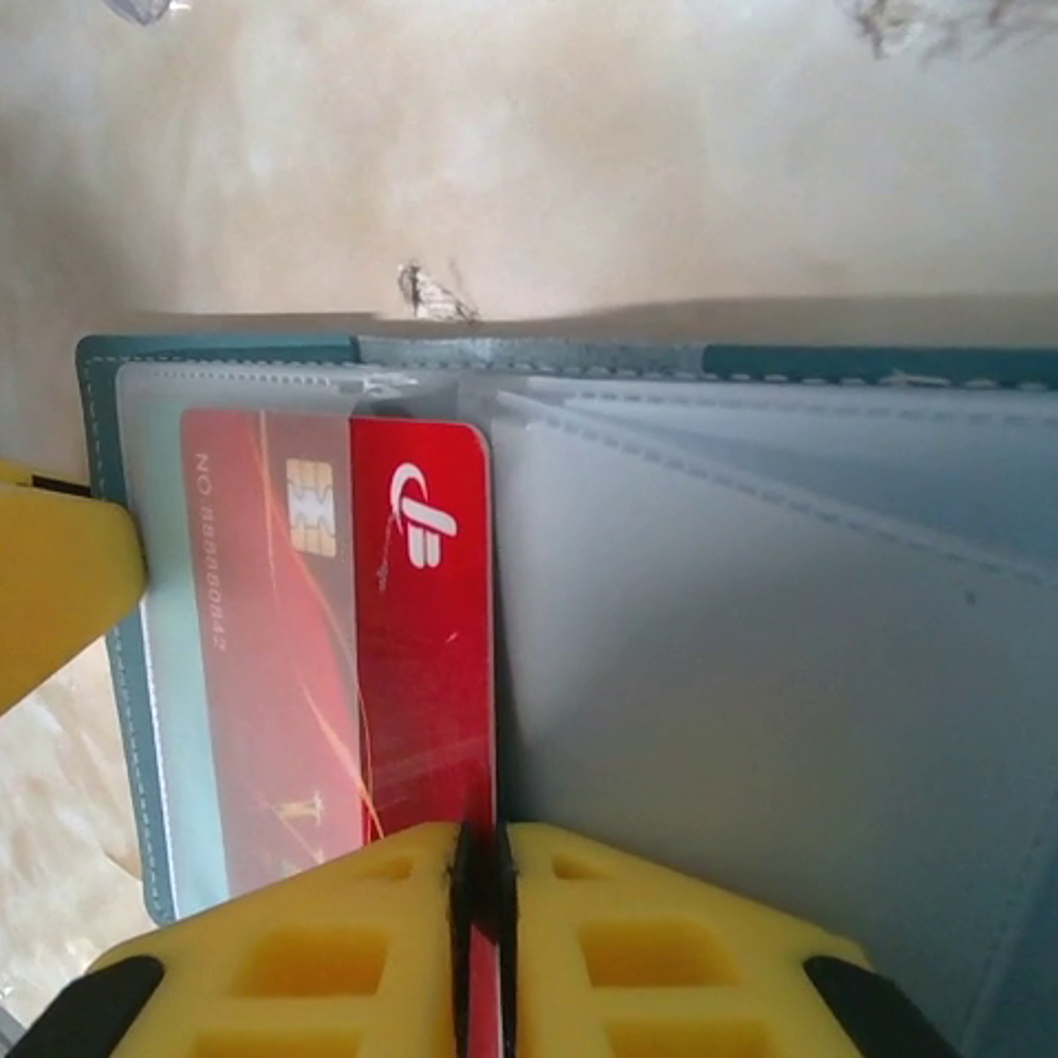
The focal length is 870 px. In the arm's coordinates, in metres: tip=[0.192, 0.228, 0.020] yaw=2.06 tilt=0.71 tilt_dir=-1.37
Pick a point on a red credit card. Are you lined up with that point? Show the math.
Red credit card: at (415, 662)
Spot straight below the gripper: (552, 816)
Gap right in the image ≈ -0.010 m
Gap up in the image ≈ 0.022 m
Image right, in the arm's axes = (cos(yaw), sin(yaw)) = (cos(2.06), sin(2.06)) = (-0.470, 0.883)
Image up, in the arm's axes = (-sin(yaw), cos(yaw)) = (-0.883, -0.470)
Move = gap right × image right + gap up × image up = -0.010 × (-0.470, 0.883) + 0.022 × (-0.883, -0.470) = (-0.015, -0.019) m
Goal = tip + move = (0.192, 0.228) + (-0.015, -0.019) = (0.177, 0.209) m
Length of the move = √((-0.015)² + (-0.019)²) = 0.024 m
Lined up (within 0.02 m)? 0.024 ≥ 0.02, so no
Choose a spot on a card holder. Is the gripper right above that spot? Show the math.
Card holder: at (834, 662)
Spot straight below the gripper: (552, 816)
Gap right in the image ≈ 0.033 m
Gap up in the image ≈ 0.031 m
Image right, in the arm's axes = (cos(yaw), sin(yaw)) = (cos(2.06), sin(2.06)) = (-0.470, 0.883)
Image up, in the arm's axes = (-sin(yaw), cos(yaw)) = (-0.883, -0.470)
Move = gap right × image right + gap up × image up = 0.033 × (-0.470, 0.883) + 0.031 × (-0.883, -0.470) = (-0.043, 0.015) m
Goal = tip + move = (0.192, 0.228) + (-0.043, 0.015) = (0.149, 0.243) m
Length of the move = √((-0.043)² + 0.015²) = 0.046 m
Lined up (within 0.02 m)? 0.046 ≥ 0.02, so no
